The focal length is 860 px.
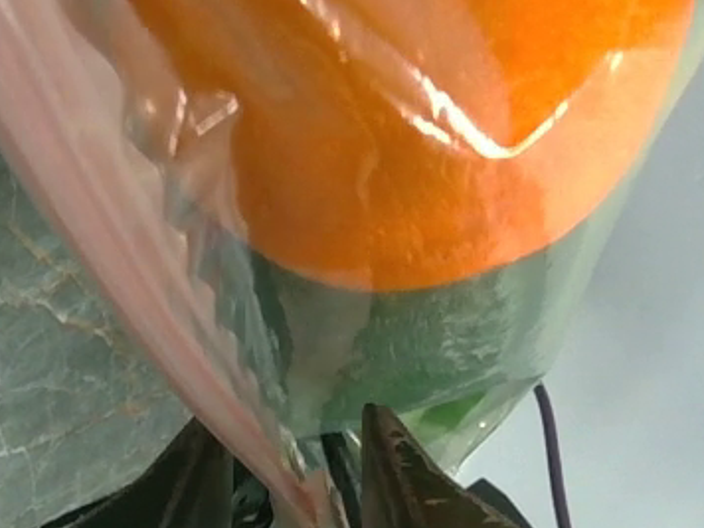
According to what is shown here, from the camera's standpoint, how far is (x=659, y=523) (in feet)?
2.227

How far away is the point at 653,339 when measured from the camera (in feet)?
2.168

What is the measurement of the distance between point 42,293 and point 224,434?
0.105 meters

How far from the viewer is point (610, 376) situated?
684 mm

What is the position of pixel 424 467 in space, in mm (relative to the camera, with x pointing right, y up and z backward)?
(9, -26, -109)

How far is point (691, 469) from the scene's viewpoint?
660 mm

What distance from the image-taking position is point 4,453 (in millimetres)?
234

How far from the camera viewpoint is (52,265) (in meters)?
0.207

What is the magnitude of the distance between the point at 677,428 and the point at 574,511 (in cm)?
11.6

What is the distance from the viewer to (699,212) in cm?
63.1

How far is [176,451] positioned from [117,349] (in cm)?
14.4

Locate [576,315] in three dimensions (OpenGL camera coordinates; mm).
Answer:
(178, -42, -691)

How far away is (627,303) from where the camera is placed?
0.668m

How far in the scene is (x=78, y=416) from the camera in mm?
252

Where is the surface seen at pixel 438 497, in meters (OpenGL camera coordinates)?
(0.010, -0.027, -0.098)

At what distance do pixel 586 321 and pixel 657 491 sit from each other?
14.5cm
